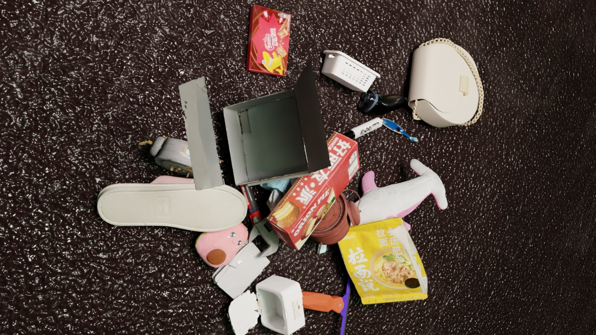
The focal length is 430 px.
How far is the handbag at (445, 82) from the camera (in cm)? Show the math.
Edges: (444, 38), (444, 127)
Real span across the line of sight ≈ 23.6 cm
Span in pixels = 127 - 38 = 89 px
Depth = focal length * real span / span in pixels = 430 * 23.6 / 89 = 114.0 cm
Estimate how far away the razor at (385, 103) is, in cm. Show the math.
Edges: (359, 99), (405, 106)
Real span across the line of sight ≈ 11.5 cm
Span in pixels = sqrt((405 - 359)^2 + (106 - 99)^2) = 47 px
Depth = focal length * real span / span in pixels = 430 * 11.5 / 47 = 105.2 cm
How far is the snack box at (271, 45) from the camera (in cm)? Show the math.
Edges: (271, 9), (266, 73)
Real span across the line of sight ≈ 13.8 cm
Span in pixels = sqrt((271 - 266)^2 + (73 - 9)^2) = 64 px
Depth = focal length * real span / span in pixels = 430 * 13.8 / 64 = 92.7 cm
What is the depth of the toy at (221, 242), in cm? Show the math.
Edges: (195, 248), (248, 235)
Real span across the line of sight ≈ 11.2 cm
Span in pixels = sqrt((248 - 195)^2 + (248 - 235)^2) = 55 px
Depth = focal length * real span / span in pixels = 430 * 11.2 / 55 = 87.6 cm
